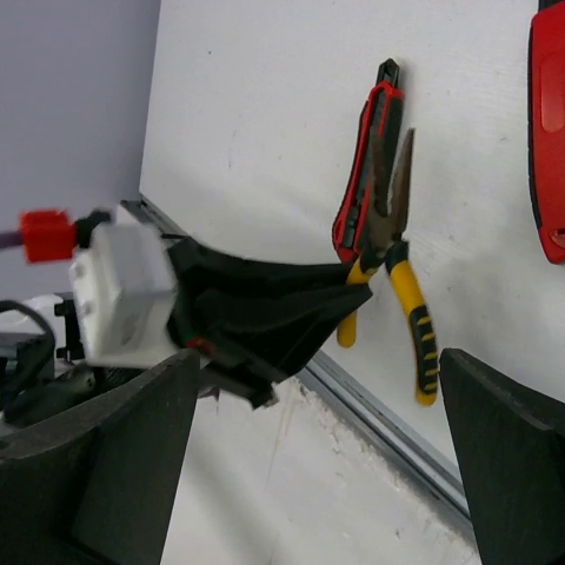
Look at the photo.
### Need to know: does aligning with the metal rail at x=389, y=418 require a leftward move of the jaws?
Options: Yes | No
No

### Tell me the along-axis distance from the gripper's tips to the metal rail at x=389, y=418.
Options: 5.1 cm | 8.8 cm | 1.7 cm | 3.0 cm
8.8 cm

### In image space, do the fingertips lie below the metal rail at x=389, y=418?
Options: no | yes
no

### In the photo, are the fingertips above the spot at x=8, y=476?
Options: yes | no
yes

